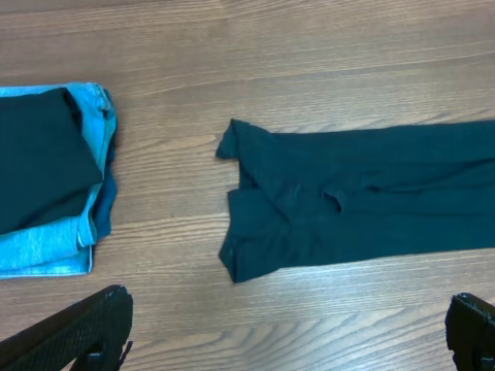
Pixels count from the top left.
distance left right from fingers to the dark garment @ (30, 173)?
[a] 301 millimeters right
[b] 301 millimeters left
[b] 301 millimeters left

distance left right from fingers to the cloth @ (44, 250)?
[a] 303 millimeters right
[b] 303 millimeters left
[b] 303 millimeters left

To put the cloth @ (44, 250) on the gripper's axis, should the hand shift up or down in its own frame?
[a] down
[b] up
[a] down

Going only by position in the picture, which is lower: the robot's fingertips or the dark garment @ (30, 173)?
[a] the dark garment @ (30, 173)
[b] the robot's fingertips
[b] the robot's fingertips

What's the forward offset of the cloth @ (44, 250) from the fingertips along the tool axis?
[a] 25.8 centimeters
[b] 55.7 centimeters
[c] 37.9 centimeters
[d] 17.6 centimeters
[a] 25.8 centimeters

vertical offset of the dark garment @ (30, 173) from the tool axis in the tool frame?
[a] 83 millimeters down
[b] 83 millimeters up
[a] 83 millimeters down

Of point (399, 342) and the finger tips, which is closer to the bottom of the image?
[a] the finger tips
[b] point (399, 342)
[b] point (399, 342)

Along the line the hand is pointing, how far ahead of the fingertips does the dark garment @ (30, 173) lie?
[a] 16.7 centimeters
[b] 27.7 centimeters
[b] 27.7 centimeters

